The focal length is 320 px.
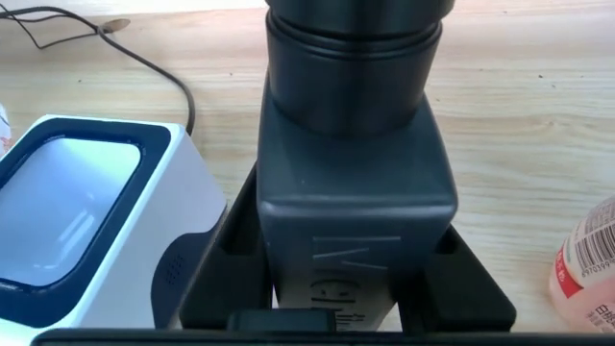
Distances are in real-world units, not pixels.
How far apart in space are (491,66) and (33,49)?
1.815 feet

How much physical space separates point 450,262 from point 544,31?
346mm

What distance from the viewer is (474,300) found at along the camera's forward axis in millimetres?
70

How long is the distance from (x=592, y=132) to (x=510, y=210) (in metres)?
0.102

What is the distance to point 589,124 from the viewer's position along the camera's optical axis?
0.747 ft

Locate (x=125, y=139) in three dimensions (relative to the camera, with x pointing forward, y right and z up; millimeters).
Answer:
(155, -89, 16)

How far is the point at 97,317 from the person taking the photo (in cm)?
11.1

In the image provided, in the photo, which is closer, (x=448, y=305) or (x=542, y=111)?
(x=448, y=305)

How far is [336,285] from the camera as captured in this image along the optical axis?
0.263 feet

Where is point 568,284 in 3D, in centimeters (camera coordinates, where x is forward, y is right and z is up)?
(12.9, 10.8, -4.6)

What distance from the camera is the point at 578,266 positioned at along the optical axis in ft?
0.406

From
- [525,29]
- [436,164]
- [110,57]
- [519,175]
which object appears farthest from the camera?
[110,57]

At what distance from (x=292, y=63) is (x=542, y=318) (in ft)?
0.550

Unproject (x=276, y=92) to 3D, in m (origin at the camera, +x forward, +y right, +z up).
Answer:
(0.067, -0.006, 0.017)

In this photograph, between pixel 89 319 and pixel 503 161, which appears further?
pixel 503 161

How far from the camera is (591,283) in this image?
11.8 centimetres

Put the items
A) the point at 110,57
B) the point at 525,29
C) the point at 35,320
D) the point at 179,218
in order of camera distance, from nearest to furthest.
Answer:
the point at 35,320, the point at 179,218, the point at 525,29, the point at 110,57

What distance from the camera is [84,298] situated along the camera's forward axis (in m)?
0.109

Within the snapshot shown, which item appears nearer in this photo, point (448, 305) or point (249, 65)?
point (448, 305)

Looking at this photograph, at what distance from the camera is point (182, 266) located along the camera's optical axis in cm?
15.5

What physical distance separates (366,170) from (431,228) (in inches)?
0.68

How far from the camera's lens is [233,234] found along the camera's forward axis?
8.6 cm

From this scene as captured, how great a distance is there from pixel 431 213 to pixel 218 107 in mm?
264
